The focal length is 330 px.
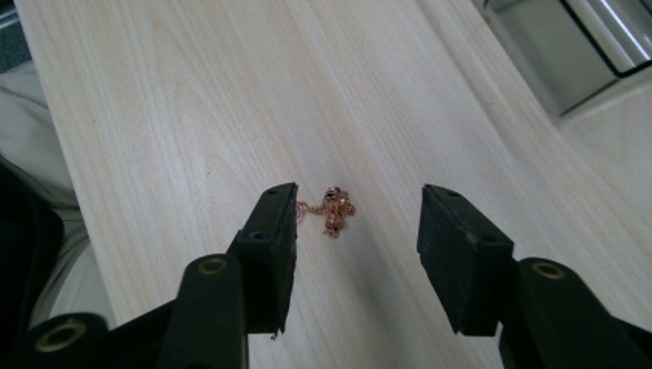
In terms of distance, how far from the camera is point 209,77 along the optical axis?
17.1 cm

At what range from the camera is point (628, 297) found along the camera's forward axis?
136 mm

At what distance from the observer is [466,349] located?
0.451 ft

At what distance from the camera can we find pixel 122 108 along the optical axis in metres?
0.171

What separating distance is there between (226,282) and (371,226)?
0.095m

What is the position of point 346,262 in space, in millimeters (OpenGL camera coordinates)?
(10, -34, -148)

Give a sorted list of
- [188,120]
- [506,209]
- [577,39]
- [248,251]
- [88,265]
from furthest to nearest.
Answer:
[88,265] > [188,120] > [506,209] > [577,39] > [248,251]

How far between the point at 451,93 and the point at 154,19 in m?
0.161

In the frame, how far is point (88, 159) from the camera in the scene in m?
0.167

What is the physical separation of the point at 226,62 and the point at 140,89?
0.047 m

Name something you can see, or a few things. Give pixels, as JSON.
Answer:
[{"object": "small bunched copper-coloured chain", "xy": [334, 209]}]

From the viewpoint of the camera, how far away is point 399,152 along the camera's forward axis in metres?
0.155

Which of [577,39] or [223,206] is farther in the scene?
[223,206]

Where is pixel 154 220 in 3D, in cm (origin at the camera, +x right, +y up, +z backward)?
(-8.1, -1.7, -15.8)

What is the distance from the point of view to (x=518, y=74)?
15.7 cm

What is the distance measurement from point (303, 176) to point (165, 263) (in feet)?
0.249

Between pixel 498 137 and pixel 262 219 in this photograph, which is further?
pixel 498 137

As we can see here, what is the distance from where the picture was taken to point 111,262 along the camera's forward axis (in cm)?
15.6
